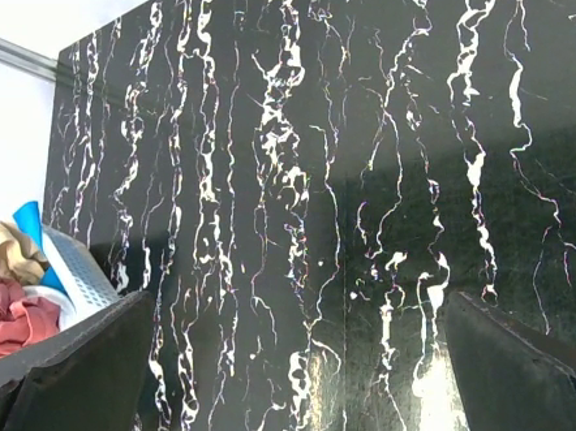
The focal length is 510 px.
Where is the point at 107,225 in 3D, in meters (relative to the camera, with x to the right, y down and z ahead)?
(-0.257, 0.015, 0.735)

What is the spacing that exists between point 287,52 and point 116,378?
20.04 inches

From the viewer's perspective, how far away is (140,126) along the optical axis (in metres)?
0.73

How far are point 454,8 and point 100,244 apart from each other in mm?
549

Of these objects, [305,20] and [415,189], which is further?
[305,20]

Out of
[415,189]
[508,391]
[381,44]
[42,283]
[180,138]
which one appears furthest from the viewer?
[42,283]

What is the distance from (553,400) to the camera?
0.273 ft

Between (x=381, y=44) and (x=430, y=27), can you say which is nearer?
(x=430, y=27)

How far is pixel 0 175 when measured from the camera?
2.841ft

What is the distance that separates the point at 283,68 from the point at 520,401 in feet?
1.72

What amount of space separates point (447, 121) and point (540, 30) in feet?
0.33

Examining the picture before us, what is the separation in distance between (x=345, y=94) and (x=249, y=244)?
0.617ft

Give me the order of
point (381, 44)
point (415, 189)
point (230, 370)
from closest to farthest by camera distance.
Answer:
point (415, 189) → point (381, 44) → point (230, 370)

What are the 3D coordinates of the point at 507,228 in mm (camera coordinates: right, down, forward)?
(173, 10, 395)

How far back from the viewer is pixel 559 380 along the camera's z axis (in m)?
0.08

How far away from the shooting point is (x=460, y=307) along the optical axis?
5.26 inches

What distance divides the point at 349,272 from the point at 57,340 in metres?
0.39

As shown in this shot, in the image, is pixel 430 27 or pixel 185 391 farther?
pixel 185 391

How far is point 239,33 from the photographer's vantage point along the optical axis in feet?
2.08

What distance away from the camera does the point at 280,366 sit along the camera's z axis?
0.51m

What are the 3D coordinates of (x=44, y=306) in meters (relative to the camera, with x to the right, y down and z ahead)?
(-0.305, 0.115, 0.641)

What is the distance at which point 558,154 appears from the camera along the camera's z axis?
0.38 m

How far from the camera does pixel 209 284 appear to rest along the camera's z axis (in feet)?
1.92
